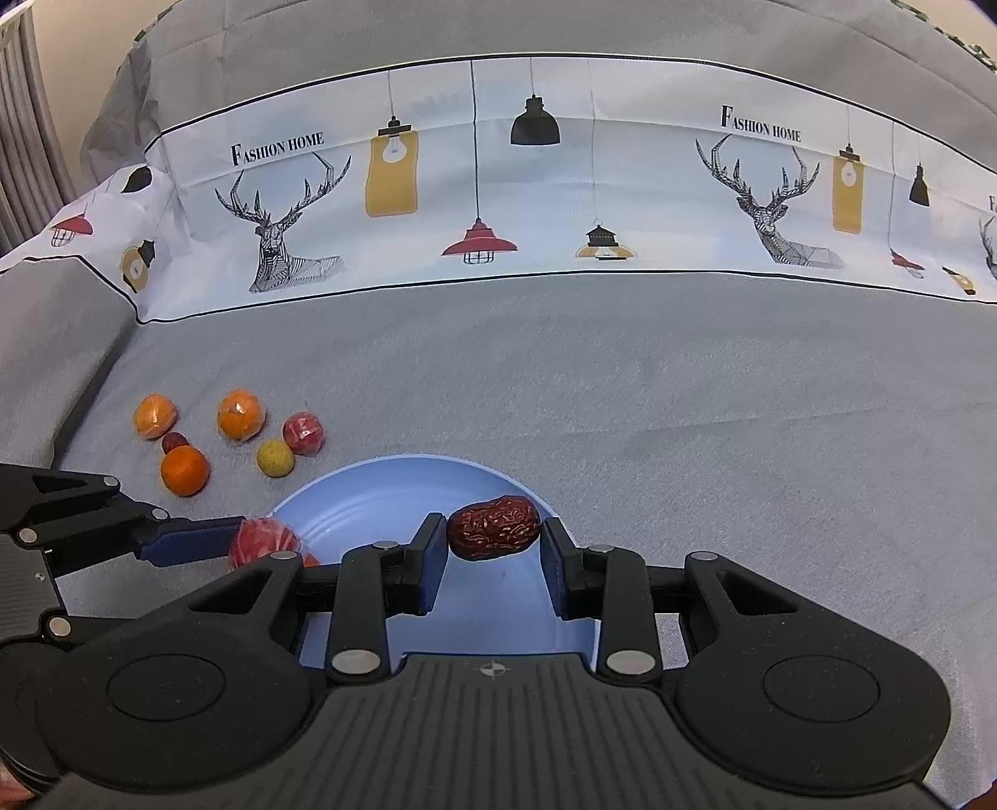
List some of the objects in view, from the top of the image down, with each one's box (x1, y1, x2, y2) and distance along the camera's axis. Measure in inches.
orange fruit: [217, 389, 266, 442]; 12.2 in
orange fruit: [133, 393, 178, 439]; 12.5 in
red wrapped candy: [282, 412, 325, 456]; 11.8 in
yellow round fruit: [256, 439, 295, 478]; 11.4 in
orange fruit: [160, 445, 210, 497]; 10.9 in
blue plate: [272, 455, 596, 669]; 8.9 in
red wrapped candy: [229, 517, 312, 569]; 6.7 in

